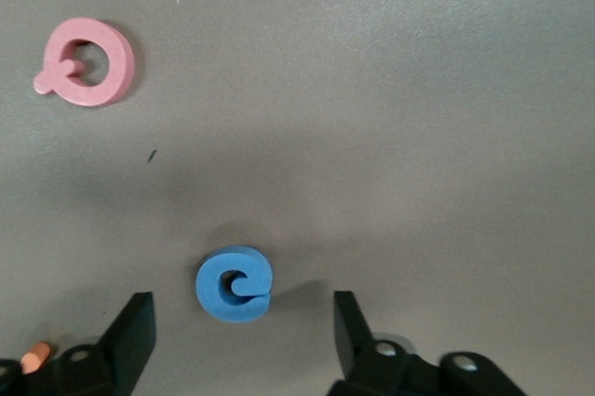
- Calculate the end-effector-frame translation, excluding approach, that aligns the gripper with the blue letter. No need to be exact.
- Left: 0.00 meters, up: 0.01 meters
